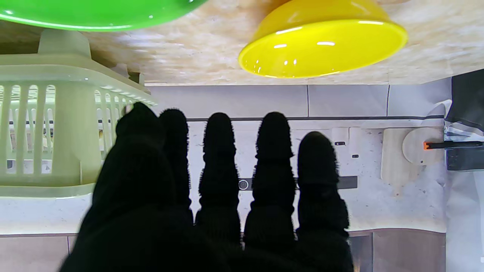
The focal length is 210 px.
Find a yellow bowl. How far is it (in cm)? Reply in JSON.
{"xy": [321, 37], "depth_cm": 22.2}
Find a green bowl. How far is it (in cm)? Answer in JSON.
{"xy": [84, 15], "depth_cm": 12.6}
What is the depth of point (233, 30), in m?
0.248
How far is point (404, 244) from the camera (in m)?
0.602
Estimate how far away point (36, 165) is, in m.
0.224
